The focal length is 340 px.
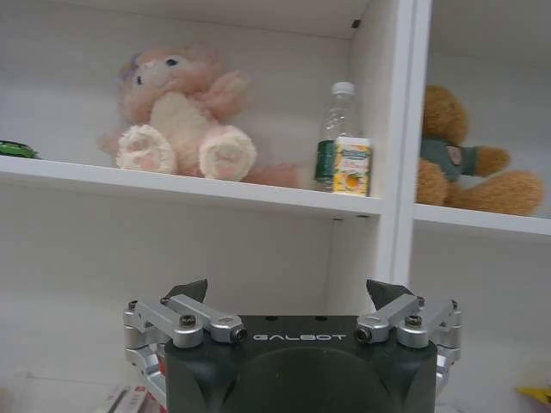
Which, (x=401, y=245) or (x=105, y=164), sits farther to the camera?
(x=105, y=164)

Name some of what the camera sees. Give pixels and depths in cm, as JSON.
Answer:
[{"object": "plush animal", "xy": [176, 120], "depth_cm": 49.1}]

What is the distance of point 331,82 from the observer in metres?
0.625

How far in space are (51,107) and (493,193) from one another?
28.37 inches

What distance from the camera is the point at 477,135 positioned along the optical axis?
0.634 metres

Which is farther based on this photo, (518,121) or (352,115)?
(518,121)

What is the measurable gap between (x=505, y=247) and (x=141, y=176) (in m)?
0.645

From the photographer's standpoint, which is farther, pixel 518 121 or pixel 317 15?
pixel 518 121

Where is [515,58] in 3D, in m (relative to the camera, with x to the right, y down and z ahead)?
(0.459, -0.285, 0.625)

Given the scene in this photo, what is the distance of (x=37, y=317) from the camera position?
0.578 meters

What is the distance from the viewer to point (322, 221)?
1.997ft

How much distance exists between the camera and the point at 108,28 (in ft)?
1.996

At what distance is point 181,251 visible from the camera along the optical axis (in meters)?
0.596

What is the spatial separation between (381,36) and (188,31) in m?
0.358

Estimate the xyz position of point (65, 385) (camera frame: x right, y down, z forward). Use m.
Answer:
(-0.346, 0.296, 0.559)

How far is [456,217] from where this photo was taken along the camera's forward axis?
0.378 metres

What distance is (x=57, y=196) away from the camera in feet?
1.935

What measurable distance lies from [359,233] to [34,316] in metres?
0.566
